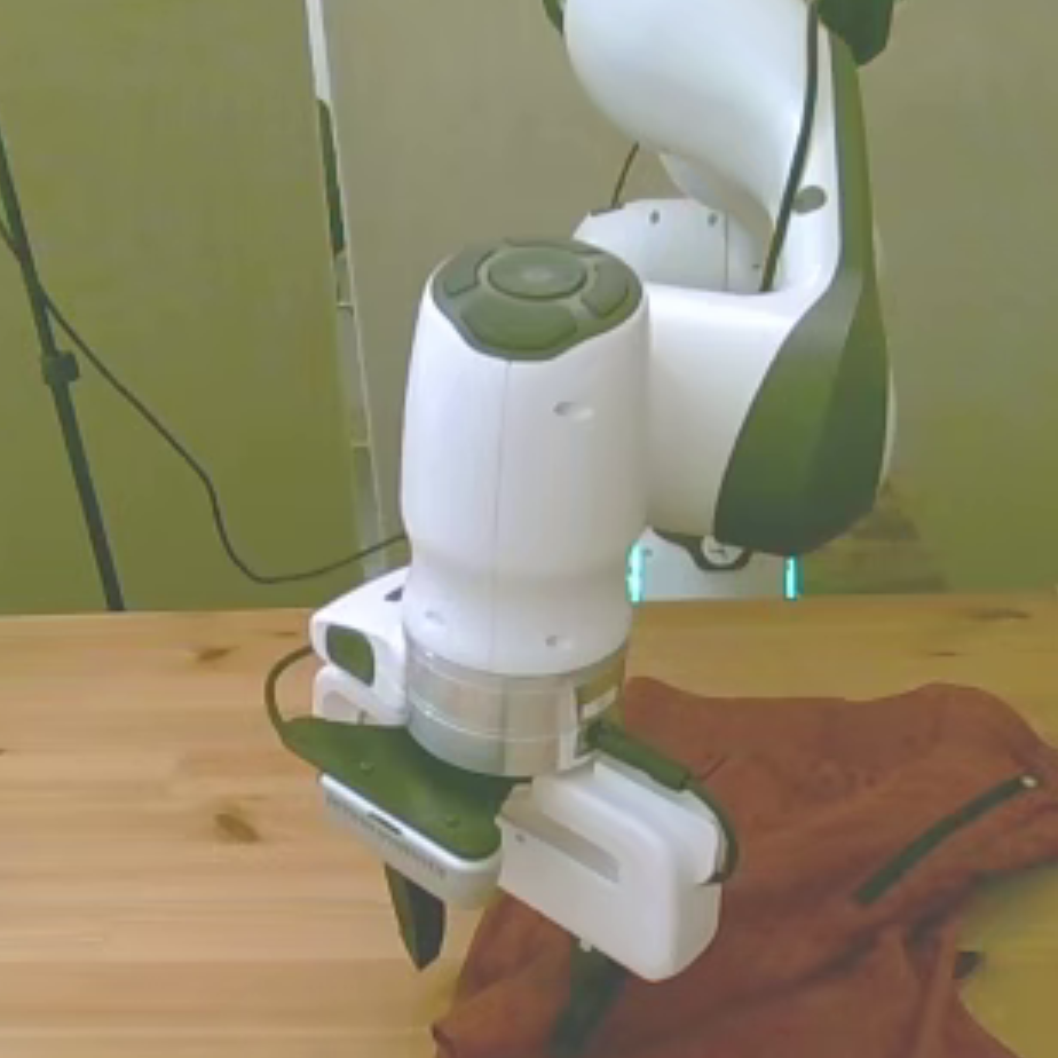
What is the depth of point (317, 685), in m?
0.585
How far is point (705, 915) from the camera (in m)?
0.523
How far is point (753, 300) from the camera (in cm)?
51.4
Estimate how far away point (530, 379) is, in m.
0.420
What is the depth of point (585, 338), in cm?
42.1
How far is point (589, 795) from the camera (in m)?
0.504
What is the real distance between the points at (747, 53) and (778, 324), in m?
0.157
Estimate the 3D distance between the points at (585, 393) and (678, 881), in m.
0.182
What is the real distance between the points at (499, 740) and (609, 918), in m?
0.086
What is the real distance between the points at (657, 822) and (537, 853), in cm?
6.4
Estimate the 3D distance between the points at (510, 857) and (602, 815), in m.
0.064
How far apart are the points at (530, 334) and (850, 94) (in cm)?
25.0
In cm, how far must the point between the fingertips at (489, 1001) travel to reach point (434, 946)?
4.0
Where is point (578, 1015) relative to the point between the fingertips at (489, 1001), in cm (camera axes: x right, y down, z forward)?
4.0, -0.5, -5.1
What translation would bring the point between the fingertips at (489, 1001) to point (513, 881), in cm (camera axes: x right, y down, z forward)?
1.2, -6.8, -8.6
